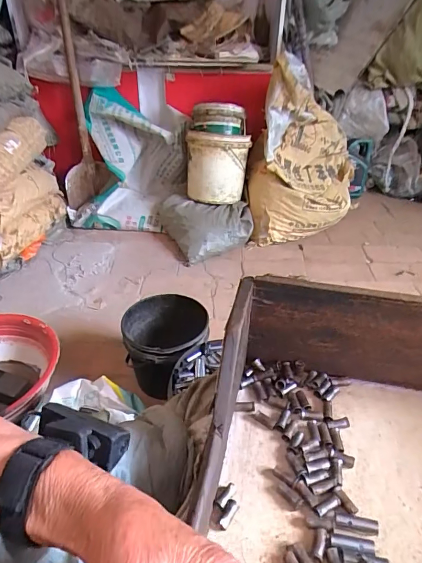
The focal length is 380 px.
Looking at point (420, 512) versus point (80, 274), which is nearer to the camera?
point (420, 512)

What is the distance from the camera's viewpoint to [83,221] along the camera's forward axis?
162.0 centimetres

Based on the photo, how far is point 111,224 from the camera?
1.623 meters

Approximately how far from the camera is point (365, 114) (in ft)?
7.176

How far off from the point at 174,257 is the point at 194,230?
0.134m

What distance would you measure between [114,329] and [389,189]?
1.838 meters

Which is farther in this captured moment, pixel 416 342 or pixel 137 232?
pixel 137 232

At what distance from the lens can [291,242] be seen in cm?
164.0

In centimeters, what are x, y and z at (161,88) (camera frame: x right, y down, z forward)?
(-20.6, -81.0, 160.4)

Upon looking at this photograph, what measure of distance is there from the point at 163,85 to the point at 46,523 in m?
1.707

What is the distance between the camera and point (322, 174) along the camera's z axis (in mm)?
1756

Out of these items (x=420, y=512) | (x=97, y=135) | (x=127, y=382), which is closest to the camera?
(x=420, y=512)

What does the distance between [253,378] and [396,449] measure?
17.3cm

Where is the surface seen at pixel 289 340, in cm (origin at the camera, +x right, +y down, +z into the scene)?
(9.8, 7.3, 47.5)

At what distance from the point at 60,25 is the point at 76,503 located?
1.472 metres

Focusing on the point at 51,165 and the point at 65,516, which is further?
the point at 51,165

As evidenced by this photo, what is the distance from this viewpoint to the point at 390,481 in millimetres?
380

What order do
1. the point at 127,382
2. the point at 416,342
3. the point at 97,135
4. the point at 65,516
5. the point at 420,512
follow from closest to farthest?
the point at 65,516 < the point at 420,512 < the point at 416,342 < the point at 127,382 < the point at 97,135

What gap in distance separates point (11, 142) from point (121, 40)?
1.561ft

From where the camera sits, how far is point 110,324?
1.154m

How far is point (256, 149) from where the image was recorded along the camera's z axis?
1.791 m

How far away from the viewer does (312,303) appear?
1.433ft

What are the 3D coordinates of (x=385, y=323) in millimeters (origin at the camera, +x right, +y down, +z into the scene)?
(198, 48, 432)
